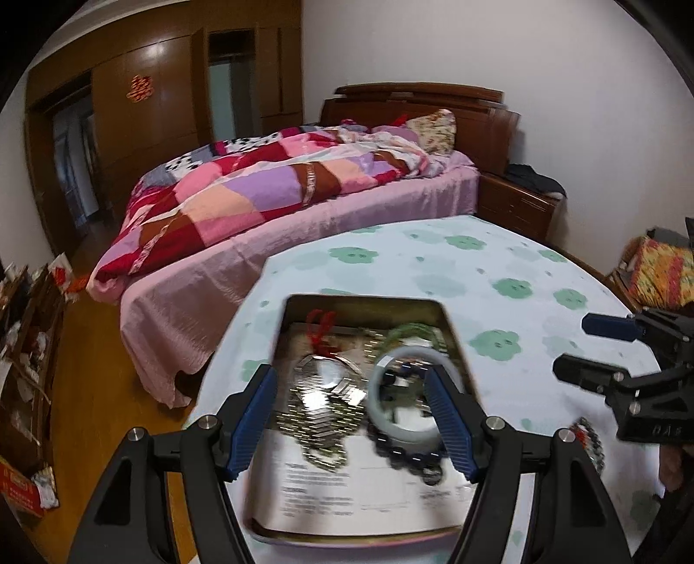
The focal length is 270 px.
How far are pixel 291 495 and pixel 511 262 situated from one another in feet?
1.374

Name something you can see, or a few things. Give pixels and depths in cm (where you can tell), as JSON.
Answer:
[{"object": "printed leaflet", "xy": [360, 482], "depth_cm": 15.1}, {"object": "pale jade bangle", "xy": [410, 401]}, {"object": "metal-band watch", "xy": [328, 382]}, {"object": "open metal tin", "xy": [363, 304], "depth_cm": 24.7}, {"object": "patchwork quilt", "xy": [278, 191], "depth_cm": 82.1}, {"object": "dark bead bracelet", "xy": [407, 459]}]

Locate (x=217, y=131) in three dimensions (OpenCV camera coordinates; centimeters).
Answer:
(-186.0, -234.4, 285.7)

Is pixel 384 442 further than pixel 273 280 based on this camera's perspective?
No

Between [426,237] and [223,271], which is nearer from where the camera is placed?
[426,237]

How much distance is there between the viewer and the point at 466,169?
1412mm

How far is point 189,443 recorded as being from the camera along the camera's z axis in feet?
0.198

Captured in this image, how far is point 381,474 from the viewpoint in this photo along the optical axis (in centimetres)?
15.7

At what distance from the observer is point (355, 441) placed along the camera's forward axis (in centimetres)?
17.7

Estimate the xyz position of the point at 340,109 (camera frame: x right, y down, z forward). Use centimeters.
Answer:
(-9.8, -191.1, 219.3)

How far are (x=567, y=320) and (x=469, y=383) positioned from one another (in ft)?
0.756

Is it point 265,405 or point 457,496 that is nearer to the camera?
point 265,405

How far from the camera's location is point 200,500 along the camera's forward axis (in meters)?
0.042

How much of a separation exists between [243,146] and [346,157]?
109.4 centimetres

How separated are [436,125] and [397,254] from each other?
1.637 metres

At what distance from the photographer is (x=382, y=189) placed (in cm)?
107.5

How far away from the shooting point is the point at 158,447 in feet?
0.197

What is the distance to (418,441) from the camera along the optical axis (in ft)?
0.524
